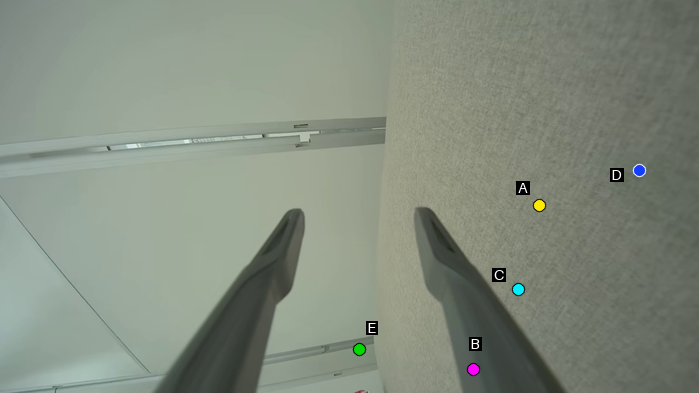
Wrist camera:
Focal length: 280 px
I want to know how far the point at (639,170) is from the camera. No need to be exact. 9 cm.
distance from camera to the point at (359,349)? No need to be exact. 116 cm.
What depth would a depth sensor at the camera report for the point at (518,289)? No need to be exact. 16 cm.
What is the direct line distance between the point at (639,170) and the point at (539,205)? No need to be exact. 5 cm.
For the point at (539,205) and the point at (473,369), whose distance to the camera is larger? The point at (539,205).
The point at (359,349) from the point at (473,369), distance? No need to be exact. 125 cm.
